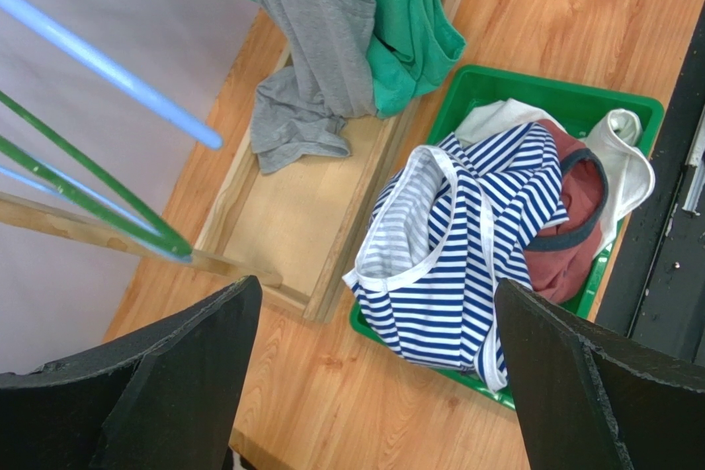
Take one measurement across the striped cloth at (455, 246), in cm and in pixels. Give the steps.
Physical size ≈ 25.8 cm
Edges: (413, 362), (497, 134)
Size in the image = √((497 - 413)² + (362 - 134)²) = 243 px
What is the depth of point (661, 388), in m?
0.06
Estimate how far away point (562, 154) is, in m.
0.47
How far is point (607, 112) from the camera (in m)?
0.51
